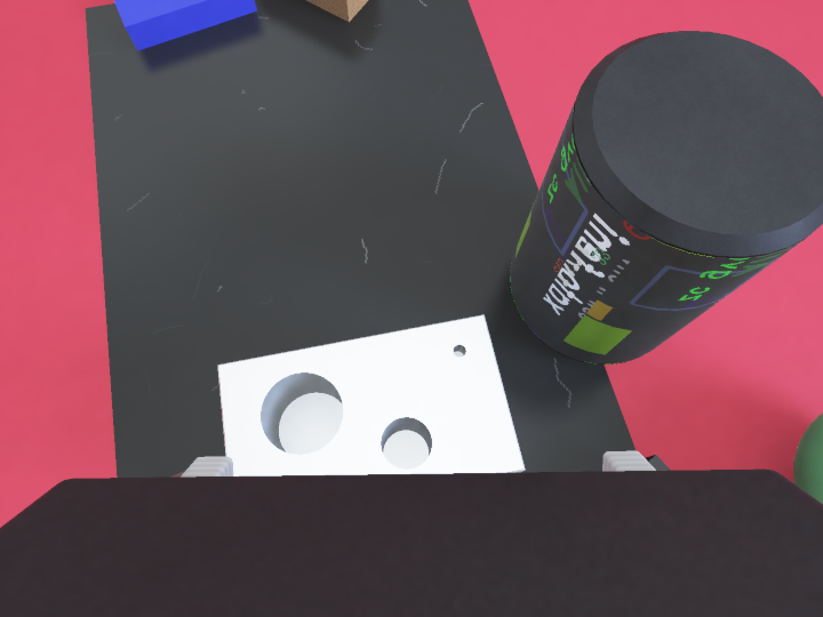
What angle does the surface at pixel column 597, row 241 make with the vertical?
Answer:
0 deg
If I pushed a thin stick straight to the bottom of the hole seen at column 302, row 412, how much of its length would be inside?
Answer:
0.028 m
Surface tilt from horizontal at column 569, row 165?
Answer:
90 deg
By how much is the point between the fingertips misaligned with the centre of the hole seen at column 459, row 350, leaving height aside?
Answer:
0.043 m
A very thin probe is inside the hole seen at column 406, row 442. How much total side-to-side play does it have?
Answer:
0.015 m
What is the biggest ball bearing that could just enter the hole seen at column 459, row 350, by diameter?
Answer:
0.004 m
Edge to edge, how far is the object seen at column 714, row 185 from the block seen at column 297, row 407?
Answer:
0.031 m
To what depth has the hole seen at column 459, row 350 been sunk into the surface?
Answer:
0.007 m
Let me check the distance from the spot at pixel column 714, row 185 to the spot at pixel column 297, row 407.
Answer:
0.145 m
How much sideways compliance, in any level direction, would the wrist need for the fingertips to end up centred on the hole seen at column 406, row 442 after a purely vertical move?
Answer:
0.013 m
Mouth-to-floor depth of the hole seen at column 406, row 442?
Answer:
0.024 m
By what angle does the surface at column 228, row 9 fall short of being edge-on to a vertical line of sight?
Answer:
0 deg
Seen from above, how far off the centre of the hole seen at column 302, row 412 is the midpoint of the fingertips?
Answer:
0.040 m
